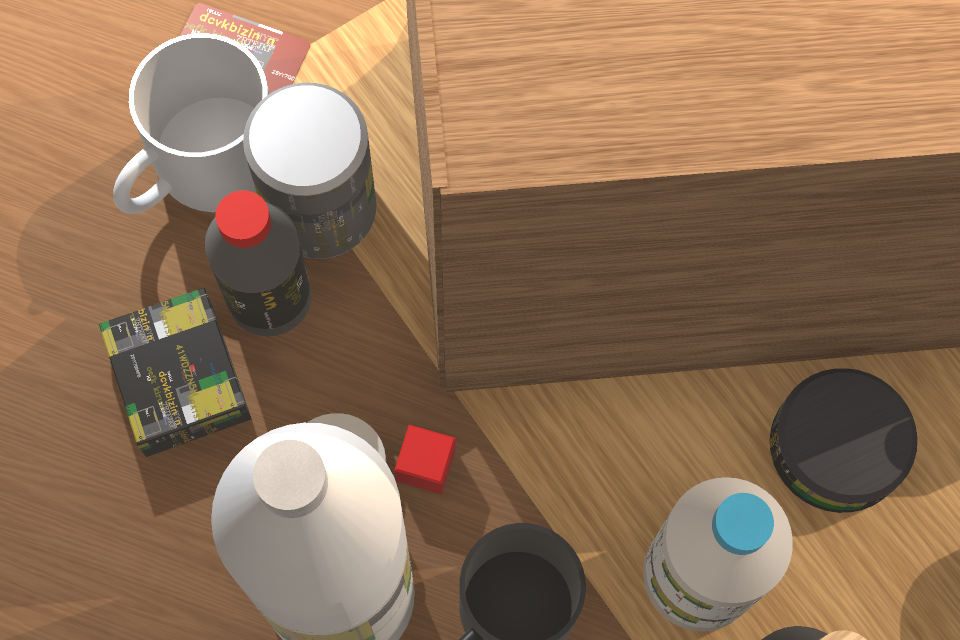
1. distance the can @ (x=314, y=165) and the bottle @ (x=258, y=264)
6.8 cm
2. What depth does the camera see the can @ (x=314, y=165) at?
90.6 cm
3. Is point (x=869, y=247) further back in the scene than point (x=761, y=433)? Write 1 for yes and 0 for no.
0
